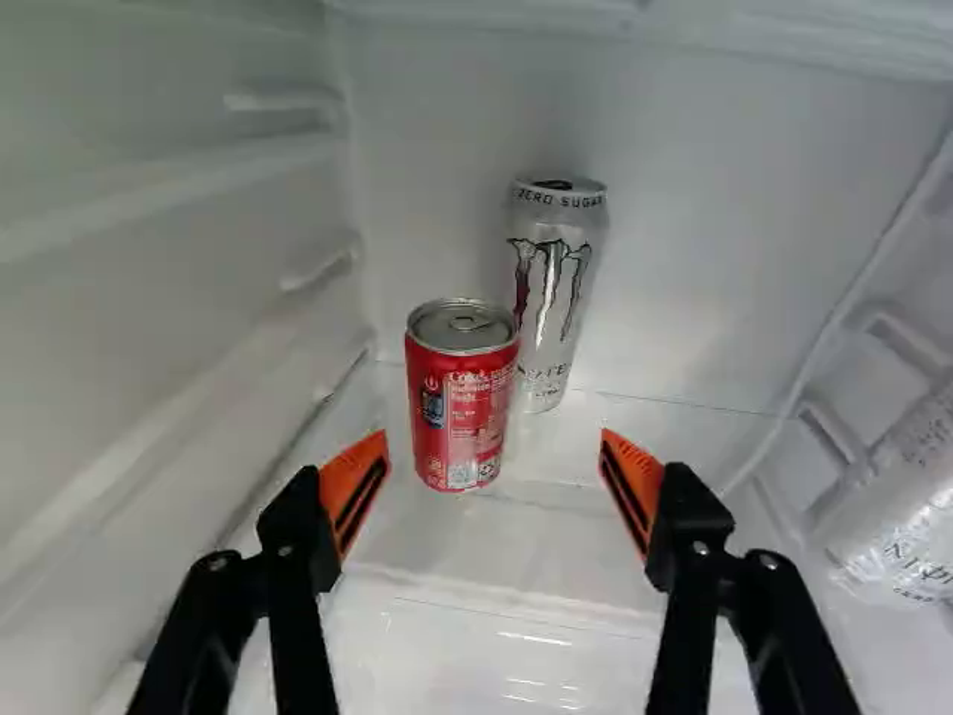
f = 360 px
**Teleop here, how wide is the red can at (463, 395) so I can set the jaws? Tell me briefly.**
Looks like 5.1 centimeters.

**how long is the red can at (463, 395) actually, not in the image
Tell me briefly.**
11.0 centimeters.

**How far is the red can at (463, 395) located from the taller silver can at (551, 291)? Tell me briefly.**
Estimated: 8.5 centimeters.

